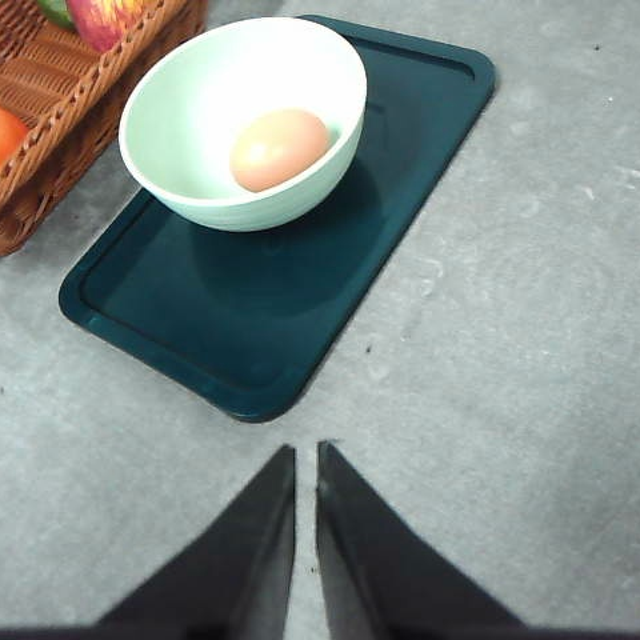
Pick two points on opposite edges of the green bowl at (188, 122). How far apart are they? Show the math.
True size ~ 12.8 cm
Opposite edges: (120, 124), (363, 124)
Size in pixels = 363 - 120 = 243 px
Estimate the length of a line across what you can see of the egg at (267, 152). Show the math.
True size ~ 5.6 cm
Opposite edges: (234, 175), (319, 118)
Size in pixels = sqrt((319 - 234)**2 + (175 - 118)**2) = 102 px
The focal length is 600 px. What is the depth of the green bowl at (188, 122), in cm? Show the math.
Depth = focal length * true size / size in pixels = 600 * 12.8 / 243 = 31.6 cm
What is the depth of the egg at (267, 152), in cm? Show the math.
Depth = focal length * true size / size in pixels = 600 * 5.6 / 102 = 32.9 cm
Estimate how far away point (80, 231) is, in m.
0.38
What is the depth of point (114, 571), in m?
0.28
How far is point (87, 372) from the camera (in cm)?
33.2
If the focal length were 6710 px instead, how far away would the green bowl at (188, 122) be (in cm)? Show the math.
Depth = focal length * true size / size in pixels = 6710 * 12.8 / 243 = 353.4 cm
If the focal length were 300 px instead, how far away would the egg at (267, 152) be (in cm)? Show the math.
Depth = focal length * true size / size in pixels = 300 * 5.6 / 102 = 16.5 cm
